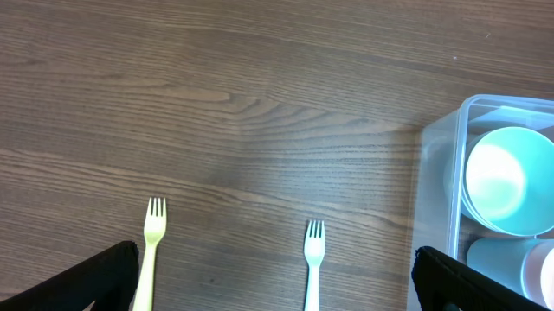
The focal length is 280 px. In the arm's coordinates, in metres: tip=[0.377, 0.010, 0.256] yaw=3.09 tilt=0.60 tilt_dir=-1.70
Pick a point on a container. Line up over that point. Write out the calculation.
Container: at (489, 112)
Spot straight below the gripper: (266, 211)
Offset right in the image: about 0.243 m
Offset up in the image: about 0.112 m
Image right, in the arm's axes = (cos(yaw), sin(yaw)) = (cos(3.09), sin(3.09)) = (-0.999, 0.052)
Image up, in the arm's axes = (-sin(yaw), cos(yaw)) = (-0.052, -0.999)
Move = offset right * image right + offset up * image up = 0.243 * (-0.999, 0.052) + 0.112 * (-0.052, -0.999) = (-0.249, -0.099) m
Target = tip + move = (0.377, 0.010) + (-0.249, -0.099) = (0.128, -0.089) m
Length of the move = sqrt((-0.249)^2 + (-0.099)^2) = 0.268 m
Lined up before moving (within 0.02 m)? 0.268 >= 0.02, so no
